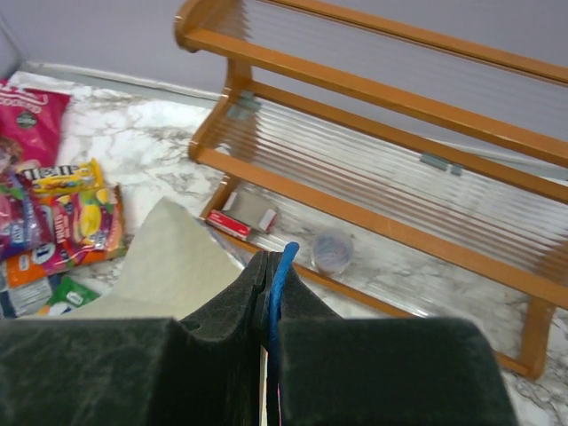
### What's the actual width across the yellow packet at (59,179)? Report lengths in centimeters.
The span of the yellow packet at (59,179) from edge to edge is 4.9cm.

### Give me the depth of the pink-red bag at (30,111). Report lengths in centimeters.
The pink-red bag at (30,111) lies at roughly 60.0cm from the camera.

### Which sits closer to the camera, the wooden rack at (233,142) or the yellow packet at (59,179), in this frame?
Weighing the wooden rack at (233,142) against the yellow packet at (59,179) for camera distance, the nearer is the wooden rack.

